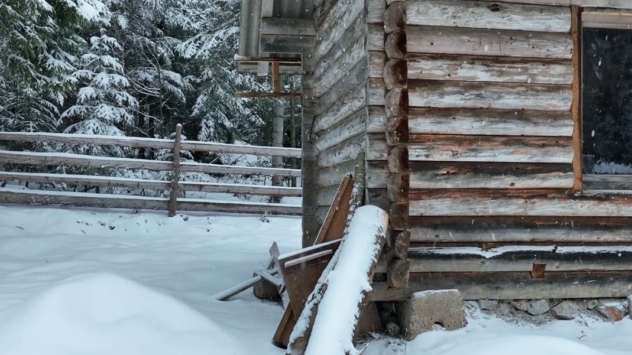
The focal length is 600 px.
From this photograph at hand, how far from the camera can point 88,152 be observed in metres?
18.0

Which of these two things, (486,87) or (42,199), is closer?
(486,87)

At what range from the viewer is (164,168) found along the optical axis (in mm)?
12777

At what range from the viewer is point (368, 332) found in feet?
16.9

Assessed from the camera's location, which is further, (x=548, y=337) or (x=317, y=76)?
(x=317, y=76)

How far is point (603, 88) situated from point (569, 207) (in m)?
1.24

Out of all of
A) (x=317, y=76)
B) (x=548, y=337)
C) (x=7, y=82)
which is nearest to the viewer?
(x=548, y=337)

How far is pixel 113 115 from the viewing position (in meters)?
17.3

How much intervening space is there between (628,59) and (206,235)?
8363 mm

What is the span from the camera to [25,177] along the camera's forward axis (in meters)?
12.1

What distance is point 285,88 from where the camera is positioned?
2250 cm

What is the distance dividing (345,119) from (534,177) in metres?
1.96

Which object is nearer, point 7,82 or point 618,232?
point 618,232

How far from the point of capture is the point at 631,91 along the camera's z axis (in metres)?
5.77

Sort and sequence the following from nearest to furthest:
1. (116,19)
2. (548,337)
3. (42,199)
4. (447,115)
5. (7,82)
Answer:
(548,337)
(447,115)
(42,199)
(7,82)
(116,19)

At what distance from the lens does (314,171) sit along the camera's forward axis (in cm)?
832

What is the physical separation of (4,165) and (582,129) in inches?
639

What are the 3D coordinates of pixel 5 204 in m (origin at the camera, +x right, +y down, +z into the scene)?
(-6.09, 0.53, 11.88)

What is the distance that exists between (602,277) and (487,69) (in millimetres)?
2252

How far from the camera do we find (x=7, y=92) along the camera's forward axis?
1805cm

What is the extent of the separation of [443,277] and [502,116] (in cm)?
154

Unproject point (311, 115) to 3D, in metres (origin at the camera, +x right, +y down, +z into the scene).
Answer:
(-0.06, -0.85, 8.24)

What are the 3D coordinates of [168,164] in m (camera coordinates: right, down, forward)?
(-3.14, -0.28, 12.85)
